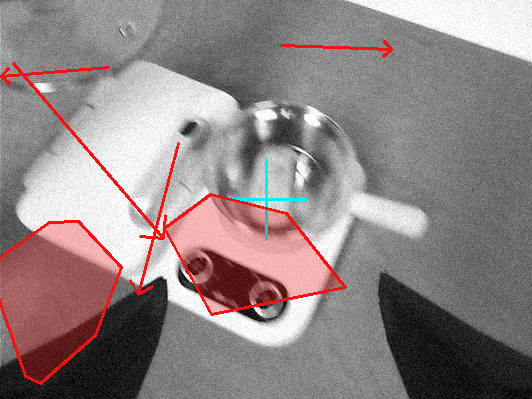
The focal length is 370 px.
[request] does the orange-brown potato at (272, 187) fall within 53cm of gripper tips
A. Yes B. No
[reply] A. Yes
